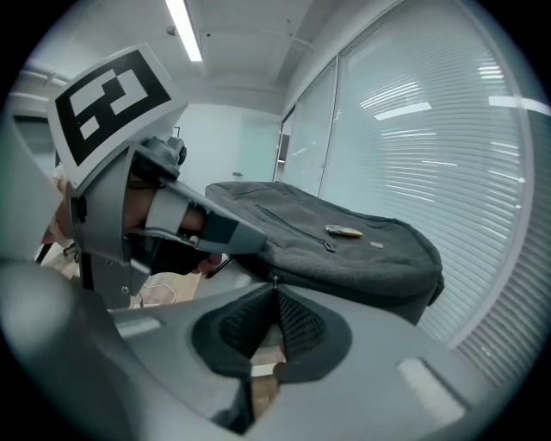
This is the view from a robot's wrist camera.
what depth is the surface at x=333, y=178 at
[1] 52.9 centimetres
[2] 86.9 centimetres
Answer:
2
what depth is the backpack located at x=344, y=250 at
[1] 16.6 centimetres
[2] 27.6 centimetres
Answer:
1
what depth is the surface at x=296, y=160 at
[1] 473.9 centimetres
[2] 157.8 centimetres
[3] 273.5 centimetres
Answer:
2
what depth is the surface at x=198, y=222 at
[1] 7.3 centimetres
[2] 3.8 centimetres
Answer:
1
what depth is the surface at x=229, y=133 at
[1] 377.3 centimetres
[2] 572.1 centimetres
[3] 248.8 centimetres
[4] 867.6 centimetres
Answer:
3
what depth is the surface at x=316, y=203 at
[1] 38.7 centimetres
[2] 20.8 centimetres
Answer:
1
